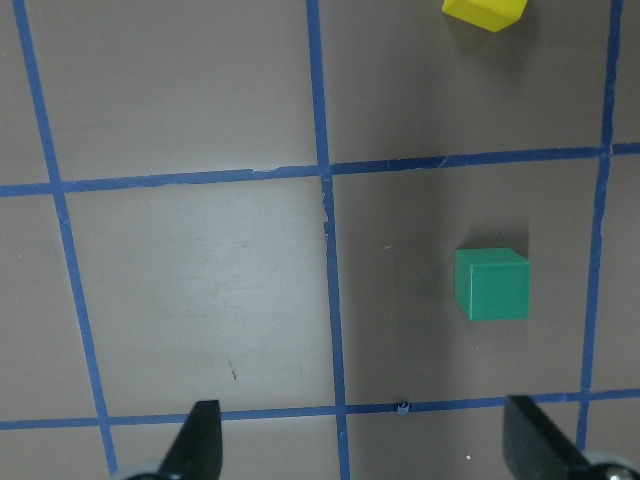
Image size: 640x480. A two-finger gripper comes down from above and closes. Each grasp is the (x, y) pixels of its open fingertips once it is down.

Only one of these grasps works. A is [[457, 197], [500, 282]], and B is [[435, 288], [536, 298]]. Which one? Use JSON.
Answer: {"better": "B", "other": "finger_hits_object"}

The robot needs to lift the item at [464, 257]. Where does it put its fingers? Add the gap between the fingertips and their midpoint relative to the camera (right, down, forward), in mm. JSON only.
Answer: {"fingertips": [[444, 256], [533, 298]], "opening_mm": 89, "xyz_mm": [146, 32, 407]}

